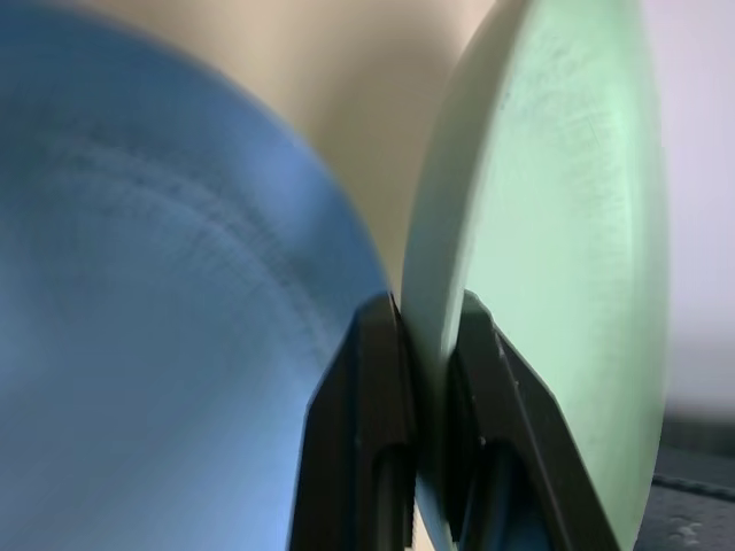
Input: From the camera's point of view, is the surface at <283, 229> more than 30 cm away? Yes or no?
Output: No.
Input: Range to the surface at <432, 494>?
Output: 7.0 cm.
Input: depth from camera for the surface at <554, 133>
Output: 14.9 cm.
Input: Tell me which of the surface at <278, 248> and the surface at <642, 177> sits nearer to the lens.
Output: The surface at <278, 248>.
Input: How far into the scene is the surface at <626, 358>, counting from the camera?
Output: 20.2 cm.
